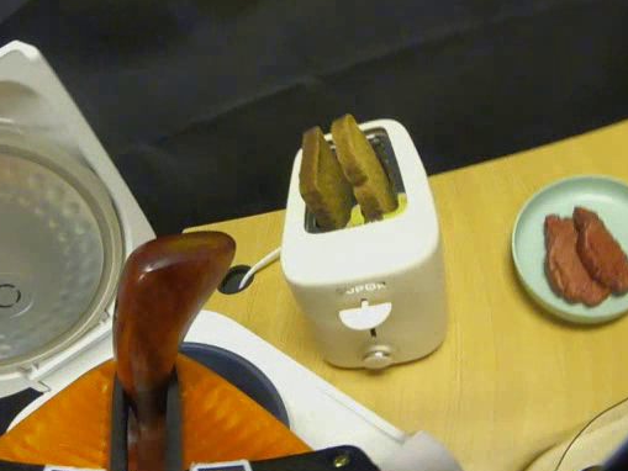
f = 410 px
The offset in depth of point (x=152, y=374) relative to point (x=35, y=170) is -7.8 cm.
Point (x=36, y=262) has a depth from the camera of 21.5 cm.
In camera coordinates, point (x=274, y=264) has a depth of 56.3 cm.
